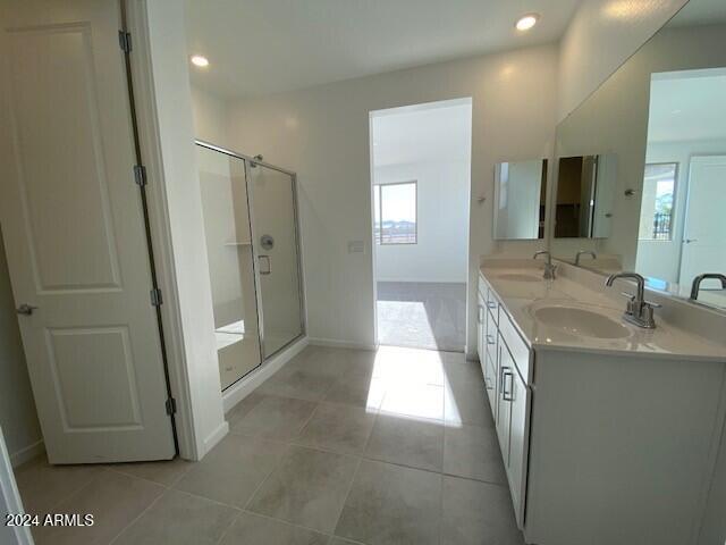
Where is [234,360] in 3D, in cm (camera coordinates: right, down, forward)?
(-118, 81, 257)

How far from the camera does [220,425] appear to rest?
5.76 feet

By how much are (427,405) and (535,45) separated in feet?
9.47

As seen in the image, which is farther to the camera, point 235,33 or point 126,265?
point 235,33

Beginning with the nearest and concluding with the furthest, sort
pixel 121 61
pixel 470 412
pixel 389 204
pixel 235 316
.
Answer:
pixel 121 61 → pixel 470 412 → pixel 235 316 → pixel 389 204

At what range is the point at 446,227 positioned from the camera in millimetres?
6129

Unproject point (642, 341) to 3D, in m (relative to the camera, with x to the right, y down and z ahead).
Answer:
(0.94, 0.23, 0.94)

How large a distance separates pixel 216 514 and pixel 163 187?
1544mm

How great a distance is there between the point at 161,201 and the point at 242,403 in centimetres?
154

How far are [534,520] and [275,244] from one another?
275 cm

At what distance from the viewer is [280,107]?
114 inches

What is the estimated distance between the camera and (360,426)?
1824 mm

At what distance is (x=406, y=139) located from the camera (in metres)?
4.43

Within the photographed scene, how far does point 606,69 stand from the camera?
1579 mm

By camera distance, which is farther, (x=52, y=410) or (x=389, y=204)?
(x=389, y=204)

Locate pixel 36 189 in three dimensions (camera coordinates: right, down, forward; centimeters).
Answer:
(-156, -40, 134)

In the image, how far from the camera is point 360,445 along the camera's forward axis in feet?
5.43

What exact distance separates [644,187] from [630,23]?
2.73 ft

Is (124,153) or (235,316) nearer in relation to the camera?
(124,153)

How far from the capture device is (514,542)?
112 cm

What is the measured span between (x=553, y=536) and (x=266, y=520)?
1.15 metres

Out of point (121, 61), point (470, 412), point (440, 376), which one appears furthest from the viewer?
point (440, 376)

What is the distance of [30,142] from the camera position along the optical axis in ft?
4.31
